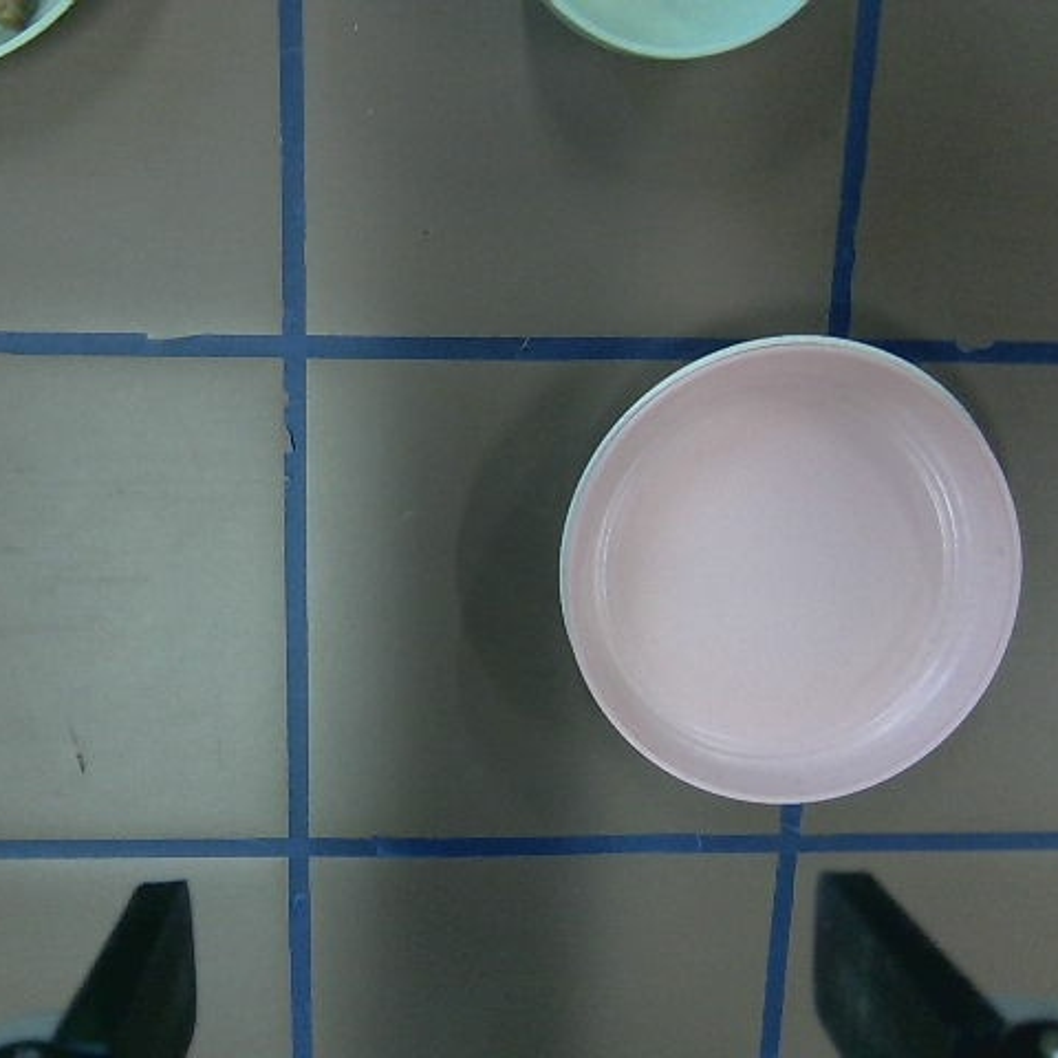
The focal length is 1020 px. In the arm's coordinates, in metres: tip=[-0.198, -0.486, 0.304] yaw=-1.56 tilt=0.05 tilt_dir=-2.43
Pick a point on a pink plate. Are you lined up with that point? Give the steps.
Pink plate: pixel (792, 556)
Where the gripper would land: (425, 552)
Error right in the picture ≈ 0.168 m
Error up in the picture ≈ -0.005 m
Picture right, in the arm's axes = (cos(yaw), sin(yaw)) = (cos(-1.56), sin(-1.56)) = (0.011, -1.000)
Picture up, in the arm's axes = (-sin(yaw), cos(yaw)) = (1.000, 0.011)
Move = error right * picture right + error up * picture up = 0.168 * (0.011, -1.000) + (-0.005) * (1.000, 0.011) = (-0.003, -0.168) m
Goal = tip + move = (-0.198, -0.486) + (-0.003, -0.168) = (-0.201, -0.654) m
Length of the move = sqrt((-0.003)^2 + (-0.168)^2) = 0.168 m
Lined up (within 0.02 m)? 0.168 >= 0.02, so no
